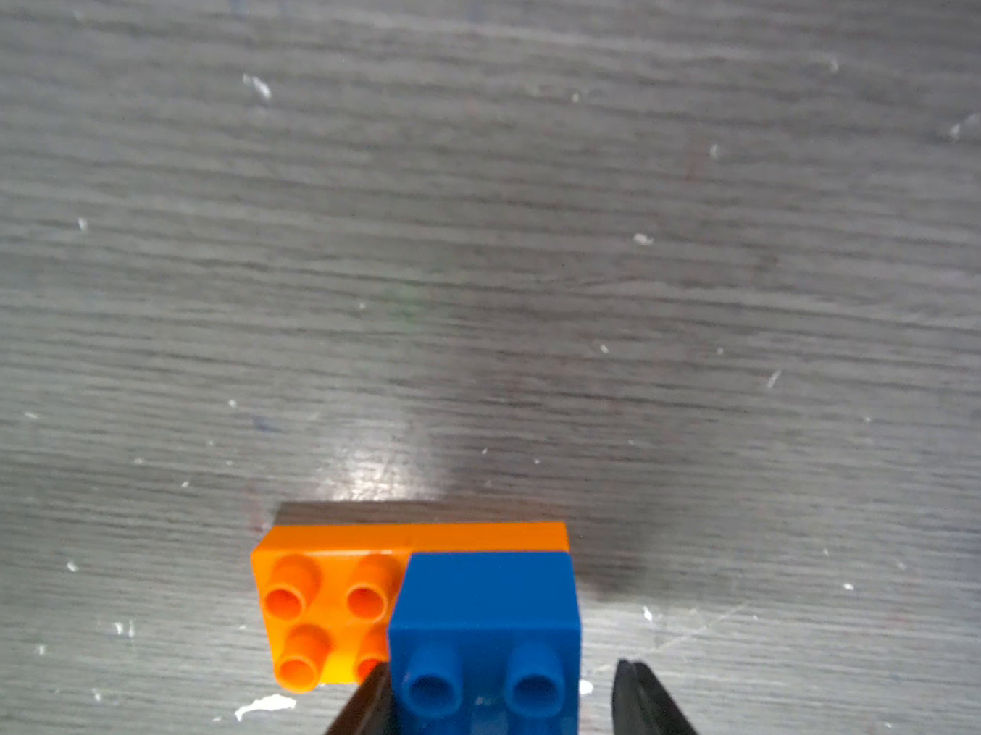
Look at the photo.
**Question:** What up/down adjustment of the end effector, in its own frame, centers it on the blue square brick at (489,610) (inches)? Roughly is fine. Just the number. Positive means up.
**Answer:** 1

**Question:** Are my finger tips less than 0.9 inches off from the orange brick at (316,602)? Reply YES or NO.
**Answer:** NO.

